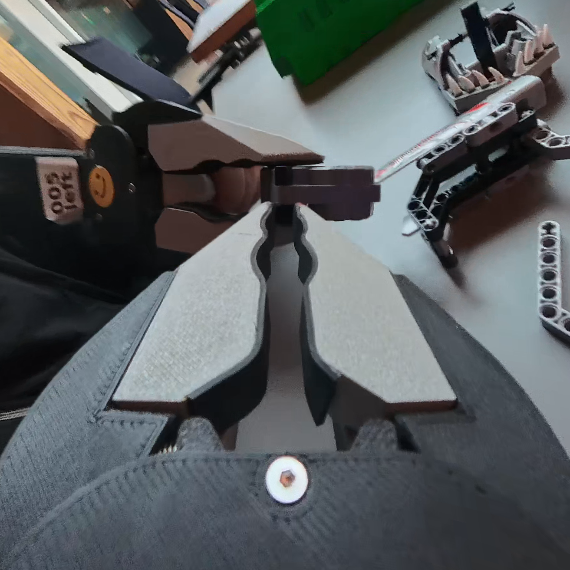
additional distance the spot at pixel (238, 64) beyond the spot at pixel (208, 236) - 56.9 centimeters
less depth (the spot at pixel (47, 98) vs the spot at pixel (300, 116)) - The spot at pixel (300, 116)
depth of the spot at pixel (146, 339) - 7.8 centimeters
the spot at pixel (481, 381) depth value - 7.1 centimeters
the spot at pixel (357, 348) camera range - 7.7 centimeters
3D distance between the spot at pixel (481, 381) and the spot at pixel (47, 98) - 109.8 centimeters
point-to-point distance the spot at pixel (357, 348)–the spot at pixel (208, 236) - 12.5 centimeters
